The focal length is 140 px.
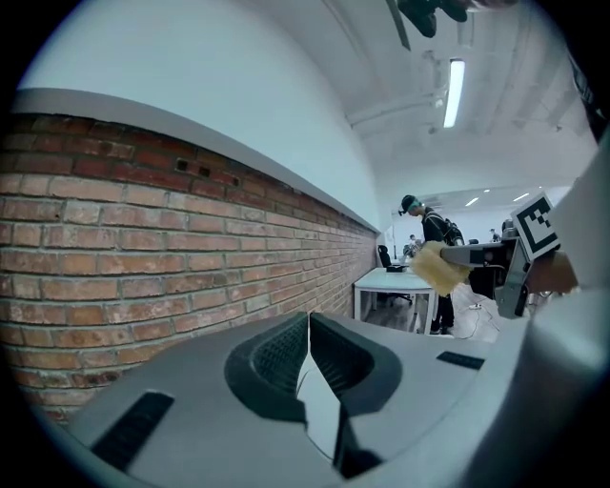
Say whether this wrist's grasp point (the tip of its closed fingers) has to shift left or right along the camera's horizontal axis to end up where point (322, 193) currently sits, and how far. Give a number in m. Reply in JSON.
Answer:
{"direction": "right", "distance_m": 0.078}

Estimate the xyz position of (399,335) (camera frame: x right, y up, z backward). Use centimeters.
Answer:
(5.2, -5.3, -6.5)

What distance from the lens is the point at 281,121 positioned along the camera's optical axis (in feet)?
1.632

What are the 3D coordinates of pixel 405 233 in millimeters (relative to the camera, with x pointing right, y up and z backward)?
(2947, 286, -3841)

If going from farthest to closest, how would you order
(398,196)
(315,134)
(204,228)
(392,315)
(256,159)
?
(398,196), (392,315), (315,134), (256,159), (204,228)

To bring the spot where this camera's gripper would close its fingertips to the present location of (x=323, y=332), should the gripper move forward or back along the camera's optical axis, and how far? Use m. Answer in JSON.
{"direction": "back", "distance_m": 0.022}

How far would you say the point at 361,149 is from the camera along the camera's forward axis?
6.728ft

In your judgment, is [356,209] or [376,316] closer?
[356,209]

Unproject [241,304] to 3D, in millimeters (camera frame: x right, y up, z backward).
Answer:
(-235, -222, -464)

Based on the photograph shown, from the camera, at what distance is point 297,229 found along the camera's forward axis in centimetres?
77.0

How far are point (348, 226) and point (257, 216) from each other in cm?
111.5

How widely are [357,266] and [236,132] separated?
1684 millimetres

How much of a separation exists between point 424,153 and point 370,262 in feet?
9.361

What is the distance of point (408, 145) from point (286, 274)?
374.2cm

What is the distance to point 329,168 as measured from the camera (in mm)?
852

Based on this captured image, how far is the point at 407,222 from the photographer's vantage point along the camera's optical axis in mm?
3795

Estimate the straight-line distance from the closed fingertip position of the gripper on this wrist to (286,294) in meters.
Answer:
0.590

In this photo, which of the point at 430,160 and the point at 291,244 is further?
the point at 430,160

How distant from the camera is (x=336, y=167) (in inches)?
38.03

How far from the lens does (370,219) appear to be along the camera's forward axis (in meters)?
1.866

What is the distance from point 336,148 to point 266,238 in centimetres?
96.4

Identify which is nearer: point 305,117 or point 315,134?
point 305,117

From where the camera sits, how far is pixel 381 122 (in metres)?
1.857

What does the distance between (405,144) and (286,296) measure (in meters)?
3.722

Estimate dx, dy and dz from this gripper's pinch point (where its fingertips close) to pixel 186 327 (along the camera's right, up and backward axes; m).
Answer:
(-0.351, -0.188, -0.191)

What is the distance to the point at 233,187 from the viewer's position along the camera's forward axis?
1.538 ft

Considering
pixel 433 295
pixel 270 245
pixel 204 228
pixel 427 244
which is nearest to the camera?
pixel 427 244
